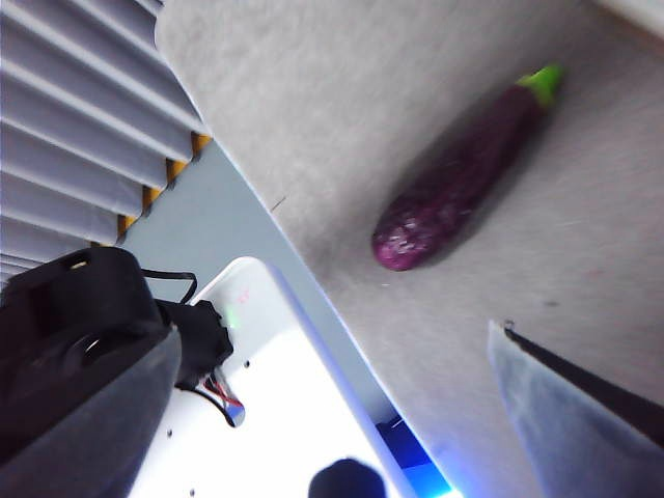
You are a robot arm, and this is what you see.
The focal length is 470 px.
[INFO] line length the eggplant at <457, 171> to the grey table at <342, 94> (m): 0.142
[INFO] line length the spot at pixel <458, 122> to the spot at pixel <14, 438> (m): 0.313
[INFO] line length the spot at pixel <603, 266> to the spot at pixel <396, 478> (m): 0.181
